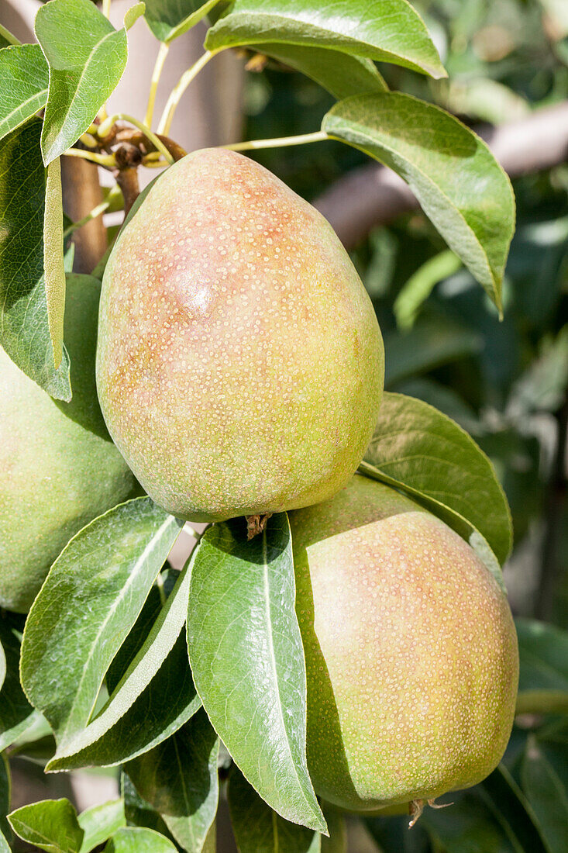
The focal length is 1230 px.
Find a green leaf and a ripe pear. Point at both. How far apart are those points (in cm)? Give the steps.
Green leaf: at (254, 659), depth ≈ 31.8 cm
Ripe pear: at (235, 346), depth ≈ 30.1 cm
Gap across the image ≈ 8.0 cm
Depth gap = 31.8 − 30.1 = 1.7 cm
Straight-line distance = √(gap across the image² + depth gap²) = √(8.0² + 1.7²) = 8.2 cm
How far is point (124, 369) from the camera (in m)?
0.311
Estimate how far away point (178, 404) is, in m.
0.303
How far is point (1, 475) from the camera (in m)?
0.339
